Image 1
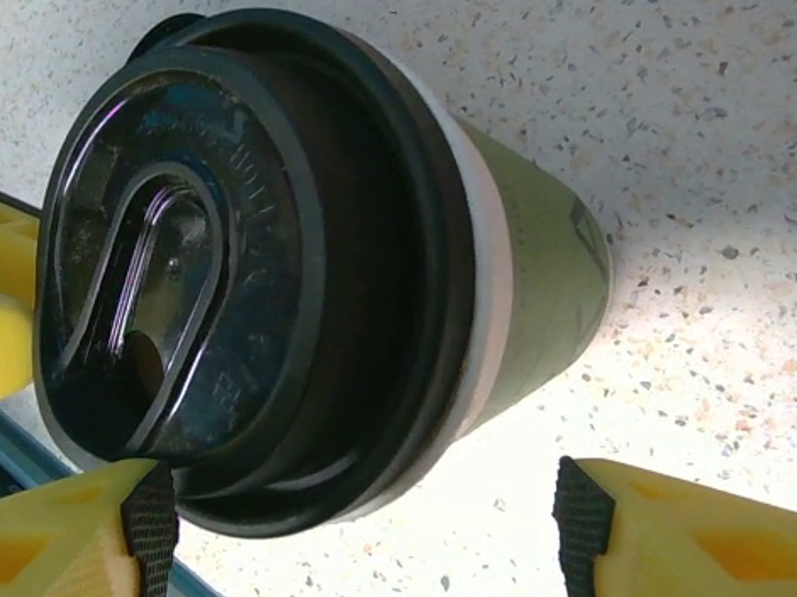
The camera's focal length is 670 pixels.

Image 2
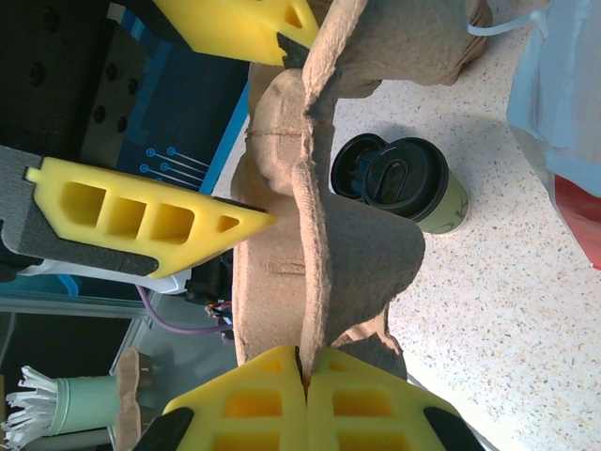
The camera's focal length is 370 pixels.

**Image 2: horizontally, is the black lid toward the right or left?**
Right.

